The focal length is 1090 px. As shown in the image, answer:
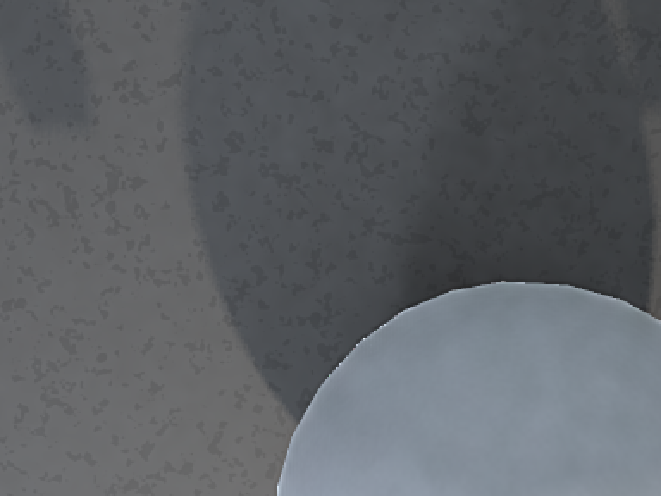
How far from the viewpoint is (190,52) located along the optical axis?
0.139m

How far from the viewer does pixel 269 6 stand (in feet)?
0.453

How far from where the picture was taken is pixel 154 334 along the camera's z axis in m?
0.147

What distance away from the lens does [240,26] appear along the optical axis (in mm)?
139

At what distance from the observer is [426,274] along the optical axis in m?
0.147

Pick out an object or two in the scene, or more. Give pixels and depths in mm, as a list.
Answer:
- ball [534, 483]: 98 mm

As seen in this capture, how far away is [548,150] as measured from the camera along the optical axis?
0.144m

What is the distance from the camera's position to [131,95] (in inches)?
5.52

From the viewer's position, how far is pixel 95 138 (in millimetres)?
141
